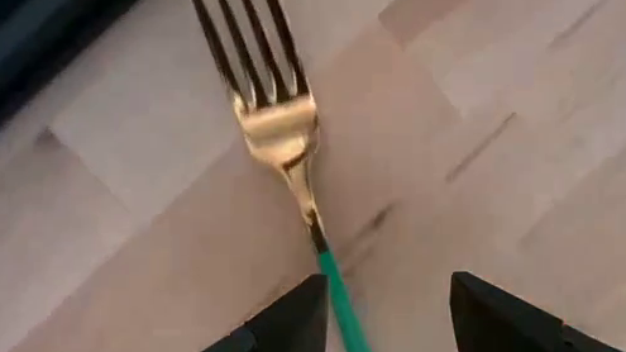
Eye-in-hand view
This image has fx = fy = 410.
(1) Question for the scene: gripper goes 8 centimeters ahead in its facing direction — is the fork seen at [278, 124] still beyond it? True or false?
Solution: false
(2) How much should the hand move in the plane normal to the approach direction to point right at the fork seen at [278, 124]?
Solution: left: 35 millimeters / up: 40 millimeters
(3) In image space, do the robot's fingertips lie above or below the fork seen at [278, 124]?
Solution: below
